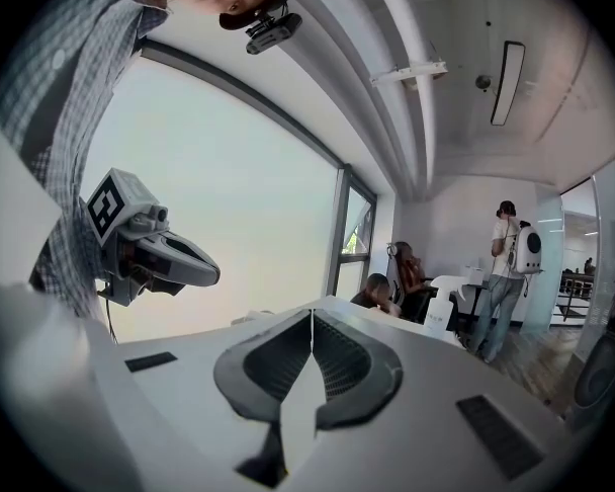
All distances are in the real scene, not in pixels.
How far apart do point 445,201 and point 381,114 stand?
2.230 metres

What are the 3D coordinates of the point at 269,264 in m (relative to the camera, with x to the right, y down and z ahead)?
(-0.242, 0.120, 0.960)

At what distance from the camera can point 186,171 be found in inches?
21.60

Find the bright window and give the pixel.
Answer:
[242,207]

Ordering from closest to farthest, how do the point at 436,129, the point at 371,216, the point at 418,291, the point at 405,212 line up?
the point at 436,129 < the point at 418,291 < the point at 371,216 < the point at 405,212

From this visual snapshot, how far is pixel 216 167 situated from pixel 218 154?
7.0cm

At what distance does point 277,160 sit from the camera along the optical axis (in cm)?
88.6

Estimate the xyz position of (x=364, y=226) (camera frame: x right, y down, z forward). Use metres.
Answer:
(0.794, -0.272, 2.026)

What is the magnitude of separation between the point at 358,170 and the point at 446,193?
2075mm

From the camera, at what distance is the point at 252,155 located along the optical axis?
30.08 inches

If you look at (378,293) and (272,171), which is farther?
(378,293)

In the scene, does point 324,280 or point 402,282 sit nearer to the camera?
point 324,280

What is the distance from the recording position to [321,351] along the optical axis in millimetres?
91

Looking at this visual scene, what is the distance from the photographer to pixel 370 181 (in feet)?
5.135

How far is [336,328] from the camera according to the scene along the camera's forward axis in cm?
7.9

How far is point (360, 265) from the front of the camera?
202.9 centimetres

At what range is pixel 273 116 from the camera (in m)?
0.753

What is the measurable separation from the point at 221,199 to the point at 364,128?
1128 mm
